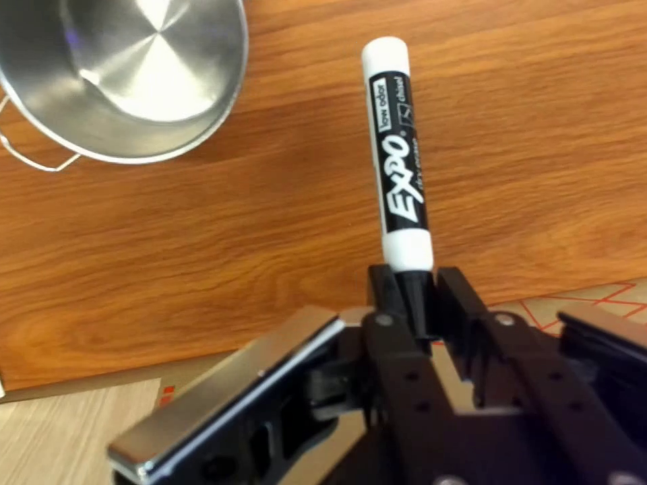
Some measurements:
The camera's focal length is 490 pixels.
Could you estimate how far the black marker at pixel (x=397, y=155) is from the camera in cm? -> 17.5 cm
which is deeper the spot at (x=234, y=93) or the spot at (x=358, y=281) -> the spot at (x=358, y=281)
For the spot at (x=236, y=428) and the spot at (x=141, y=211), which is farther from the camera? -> the spot at (x=141, y=211)
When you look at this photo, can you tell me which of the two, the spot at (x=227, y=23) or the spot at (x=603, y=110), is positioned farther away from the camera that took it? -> the spot at (x=603, y=110)
